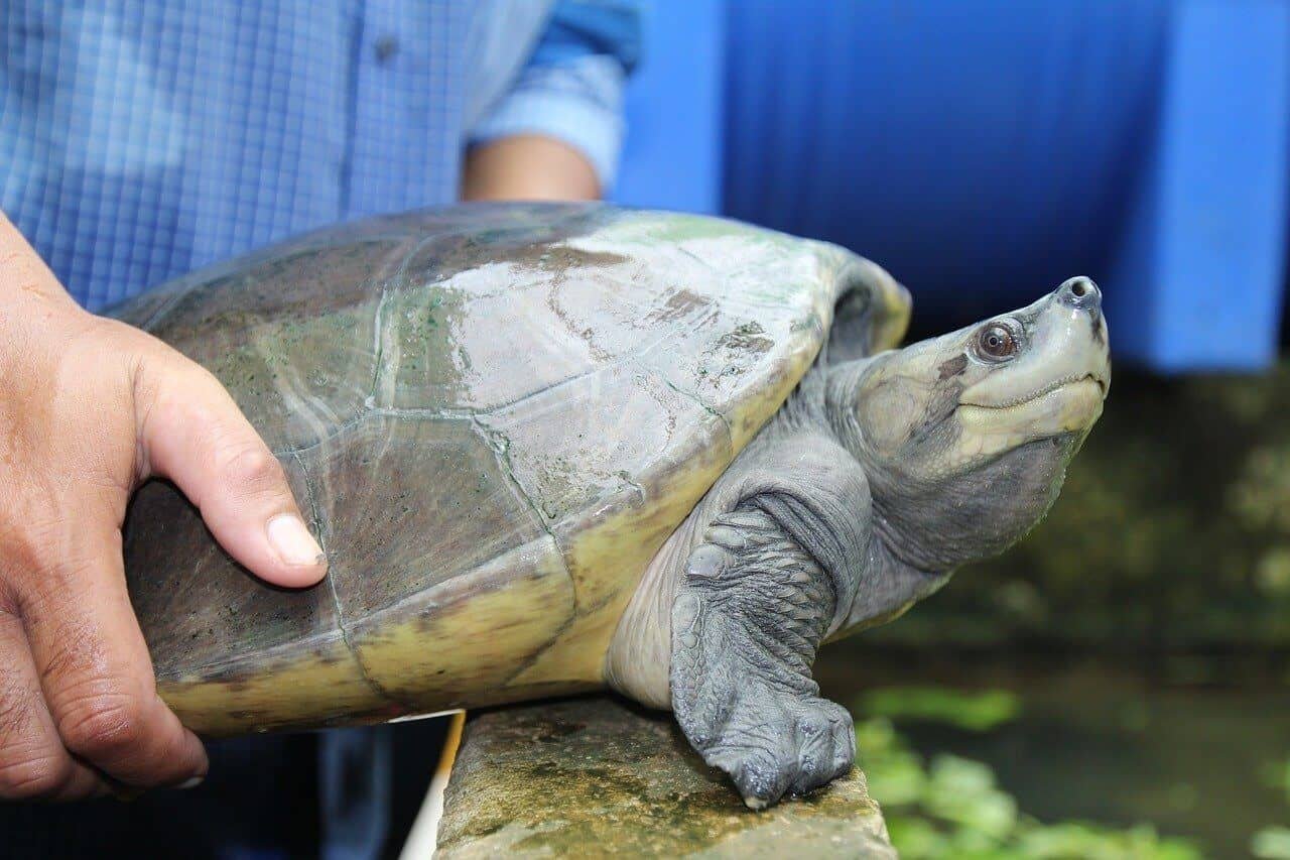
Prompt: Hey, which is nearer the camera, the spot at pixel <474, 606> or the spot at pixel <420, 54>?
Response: The spot at pixel <474, 606>.

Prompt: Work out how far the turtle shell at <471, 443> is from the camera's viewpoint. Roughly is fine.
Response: 0.75m.

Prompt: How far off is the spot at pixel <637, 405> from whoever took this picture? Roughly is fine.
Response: 0.75m.

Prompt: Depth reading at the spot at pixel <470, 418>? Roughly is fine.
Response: 0.76m.

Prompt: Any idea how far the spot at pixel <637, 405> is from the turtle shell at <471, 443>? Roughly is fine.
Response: 0.07m.

